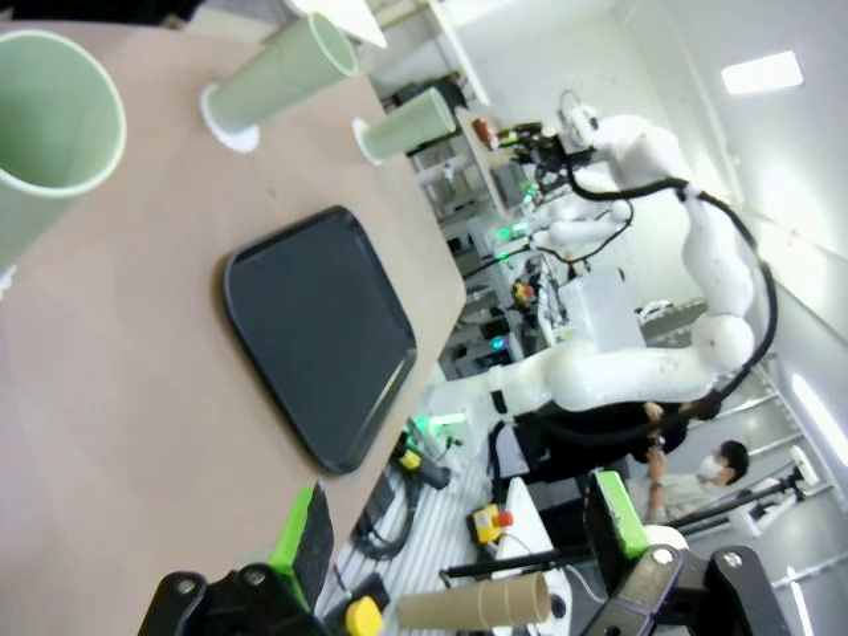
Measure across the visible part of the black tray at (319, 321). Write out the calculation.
Physical size ≈ 26.3 cm
Edge pixels: (275, 234), (377, 432)
Apparent size = sqrt((377 - 275)^2 + (432 - 234)^2) = 223 px
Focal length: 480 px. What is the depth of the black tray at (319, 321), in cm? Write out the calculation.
Depth = focal length * physical size / apparent size = 480 * 26.3 / 223 = 56.6 cm
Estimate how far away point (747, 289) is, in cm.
78.0
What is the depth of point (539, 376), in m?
0.98
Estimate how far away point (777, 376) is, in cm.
353.5
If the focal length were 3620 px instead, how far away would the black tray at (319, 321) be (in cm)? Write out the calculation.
Depth = focal length * physical size / apparent size = 3620 * 26.3 / 223 = 426.9 cm
